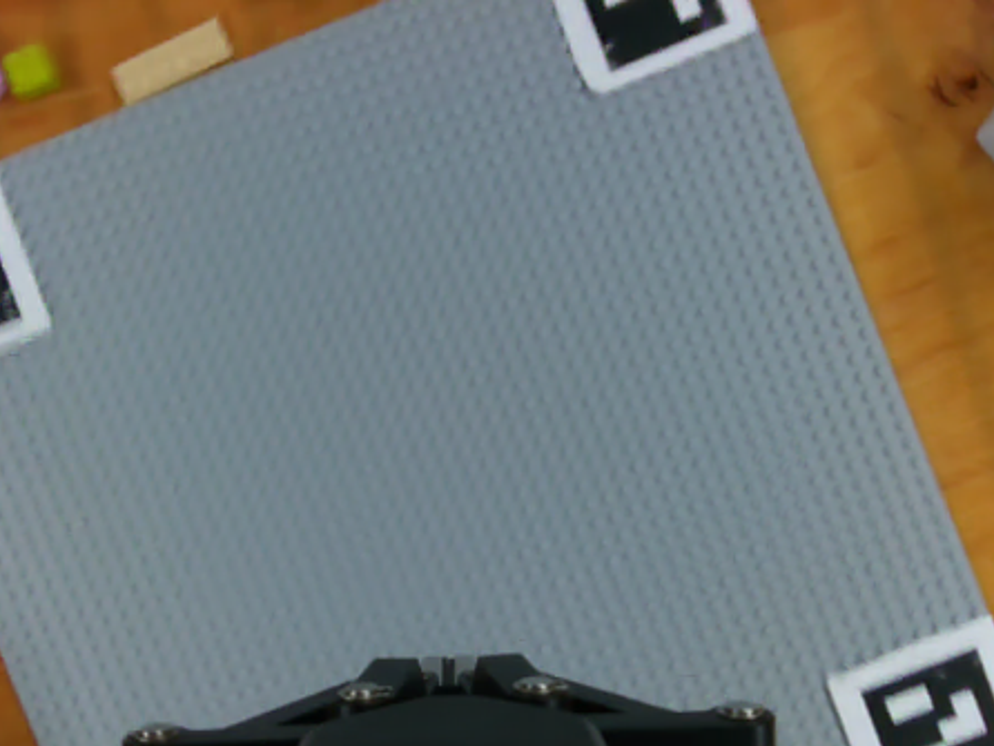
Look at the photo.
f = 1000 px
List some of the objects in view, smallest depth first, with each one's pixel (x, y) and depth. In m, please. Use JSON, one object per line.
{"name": "green block", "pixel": [32, 72], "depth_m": 0.409}
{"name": "wooden block", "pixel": [206, 45], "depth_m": 0.415}

